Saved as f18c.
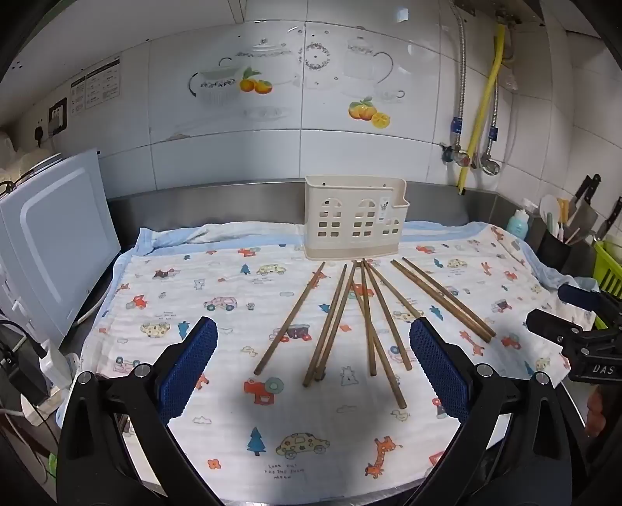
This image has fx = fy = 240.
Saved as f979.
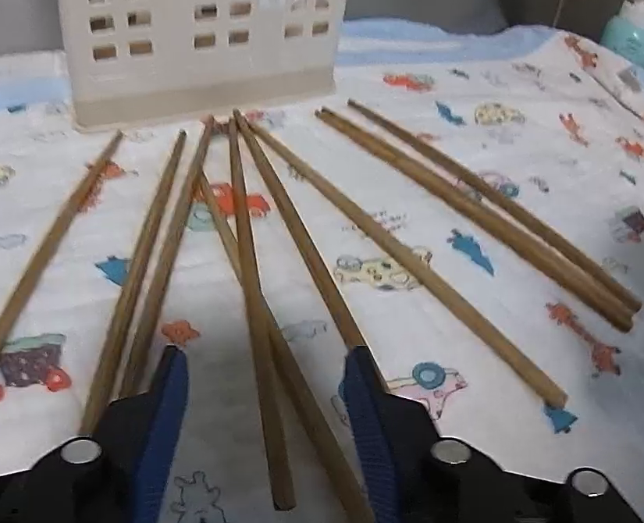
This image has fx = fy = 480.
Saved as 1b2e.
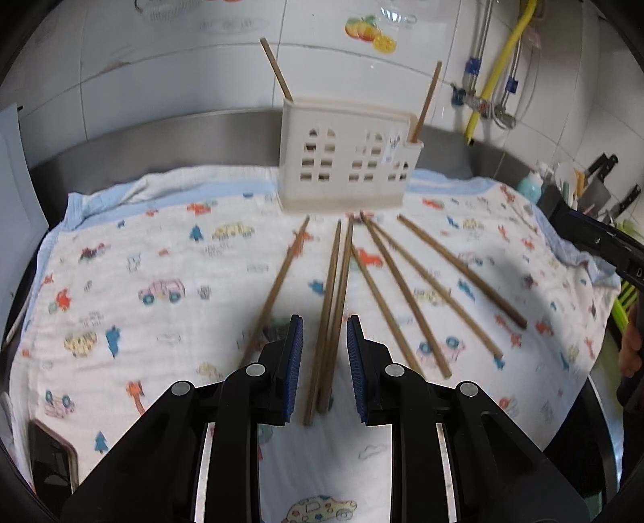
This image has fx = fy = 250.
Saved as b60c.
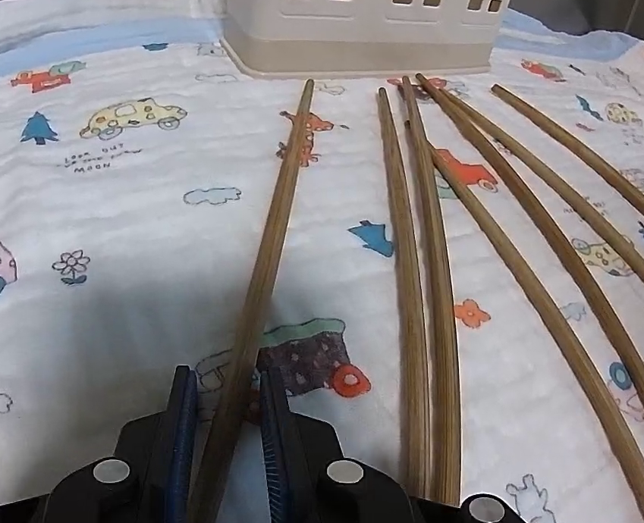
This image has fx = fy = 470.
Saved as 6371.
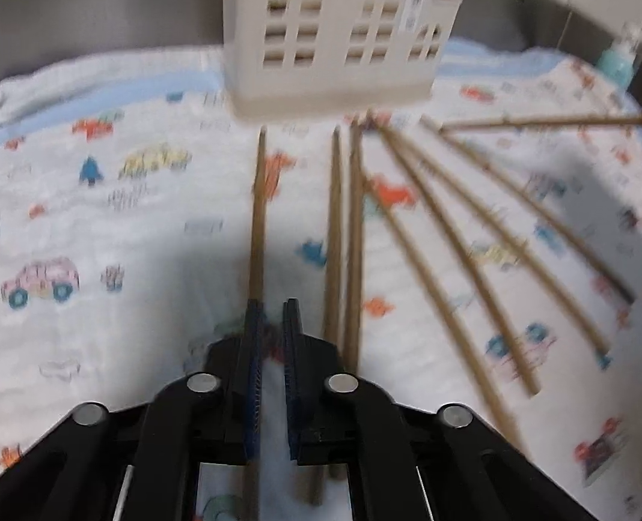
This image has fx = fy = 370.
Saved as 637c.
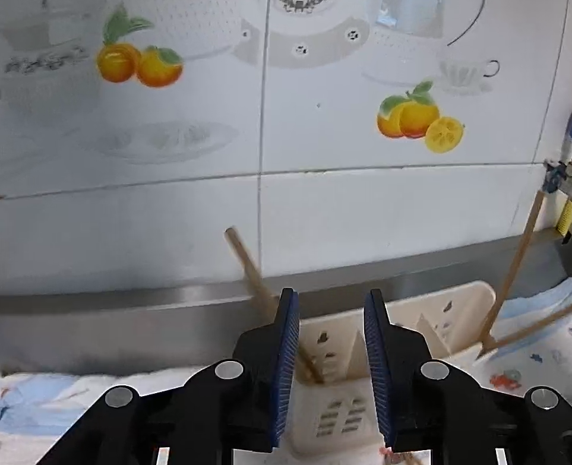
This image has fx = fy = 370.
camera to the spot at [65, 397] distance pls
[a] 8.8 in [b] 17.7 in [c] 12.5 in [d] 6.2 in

[c] 12.5 in

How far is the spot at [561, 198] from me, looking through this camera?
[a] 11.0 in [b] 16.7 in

[b] 16.7 in

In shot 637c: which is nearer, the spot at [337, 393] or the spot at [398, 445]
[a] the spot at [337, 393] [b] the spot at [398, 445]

[b] the spot at [398, 445]

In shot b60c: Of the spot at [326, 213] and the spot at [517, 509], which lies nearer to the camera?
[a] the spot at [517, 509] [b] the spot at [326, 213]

[a] the spot at [517, 509]

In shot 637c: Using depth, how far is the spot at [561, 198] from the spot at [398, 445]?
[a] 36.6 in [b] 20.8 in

[b] 20.8 in

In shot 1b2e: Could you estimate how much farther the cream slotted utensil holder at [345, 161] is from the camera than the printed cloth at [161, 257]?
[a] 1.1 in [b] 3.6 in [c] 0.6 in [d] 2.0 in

[d] 2.0 in

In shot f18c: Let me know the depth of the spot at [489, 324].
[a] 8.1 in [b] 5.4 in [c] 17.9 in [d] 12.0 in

[d] 12.0 in

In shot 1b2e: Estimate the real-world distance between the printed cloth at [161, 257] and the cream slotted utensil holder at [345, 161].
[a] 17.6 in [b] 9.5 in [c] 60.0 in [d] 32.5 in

[b] 9.5 in

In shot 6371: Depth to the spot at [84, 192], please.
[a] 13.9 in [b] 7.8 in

[b] 7.8 in

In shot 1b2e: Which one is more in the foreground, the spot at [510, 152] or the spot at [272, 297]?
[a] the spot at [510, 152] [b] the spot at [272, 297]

[b] the spot at [272, 297]

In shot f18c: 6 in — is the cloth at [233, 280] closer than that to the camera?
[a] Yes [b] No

[b] No

